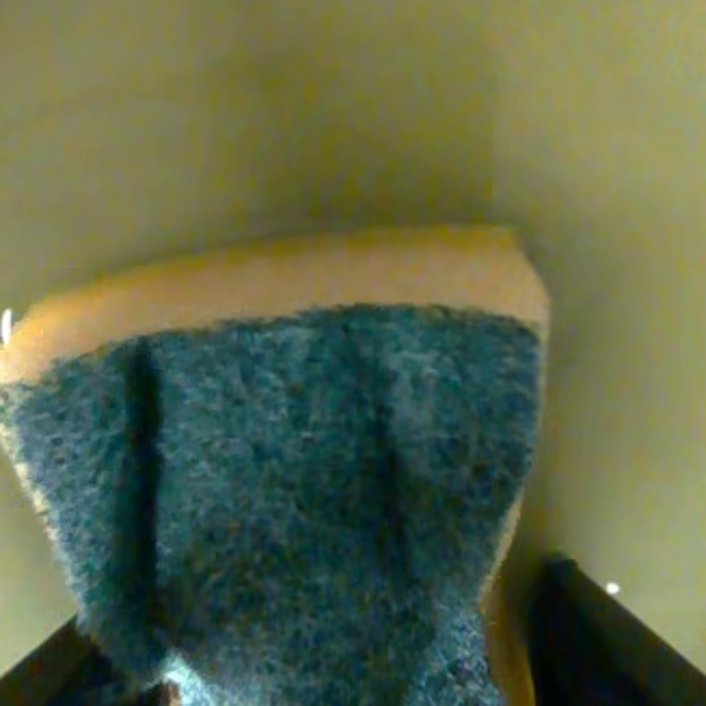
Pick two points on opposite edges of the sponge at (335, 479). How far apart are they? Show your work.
Physical size ≈ 5.0 cm
Endpoints: (18, 479), (525, 479)
Size in pixels = 525 − 18 = 507 px
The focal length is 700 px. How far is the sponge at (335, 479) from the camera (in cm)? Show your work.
Distance from the camera = focal length × physical size / size in pixels = 700 × 5.0 / 507 = 6.9 cm
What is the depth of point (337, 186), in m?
0.079
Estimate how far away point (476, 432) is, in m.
0.066
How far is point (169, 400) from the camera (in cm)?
6.6
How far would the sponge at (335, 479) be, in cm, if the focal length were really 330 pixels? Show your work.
Distance from the camera = focal length × physical size / size in pixels = 330 × 5.0 / 507 = 3.3 cm
